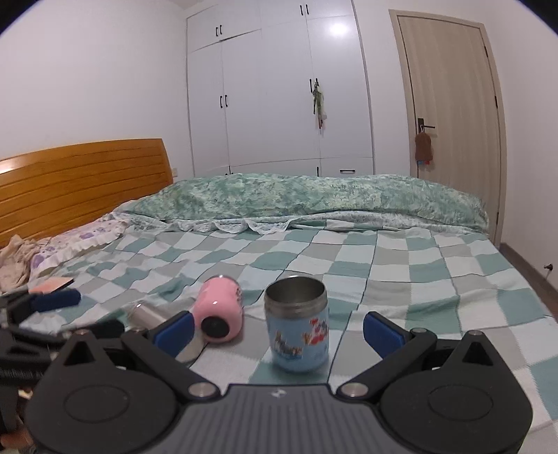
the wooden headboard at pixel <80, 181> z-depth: 124.9 centimeters
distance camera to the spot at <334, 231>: 88.3 centimeters
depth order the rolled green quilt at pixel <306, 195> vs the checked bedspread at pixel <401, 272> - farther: the rolled green quilt
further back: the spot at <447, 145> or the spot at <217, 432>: the spot at <447, 145>
